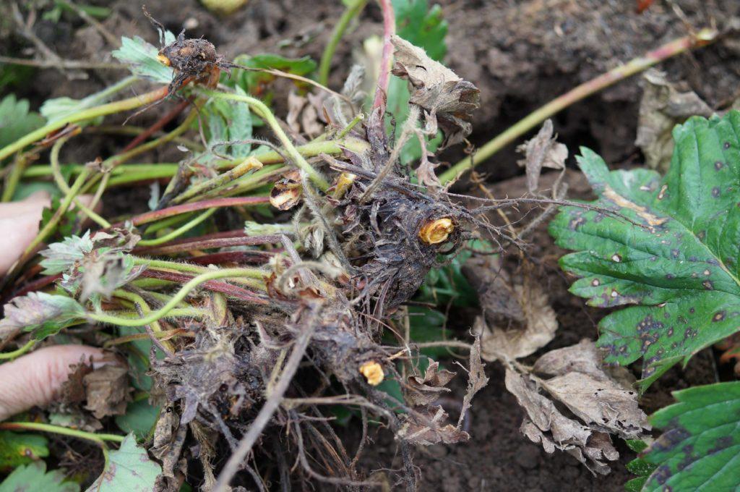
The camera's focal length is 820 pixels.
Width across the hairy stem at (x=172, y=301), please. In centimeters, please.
0.3 cm

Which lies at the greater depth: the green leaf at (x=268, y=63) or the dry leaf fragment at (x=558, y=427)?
the green leaf

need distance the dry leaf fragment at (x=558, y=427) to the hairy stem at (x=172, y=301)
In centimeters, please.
11.3 cm

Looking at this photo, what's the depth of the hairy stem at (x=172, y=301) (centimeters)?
20.8 cm

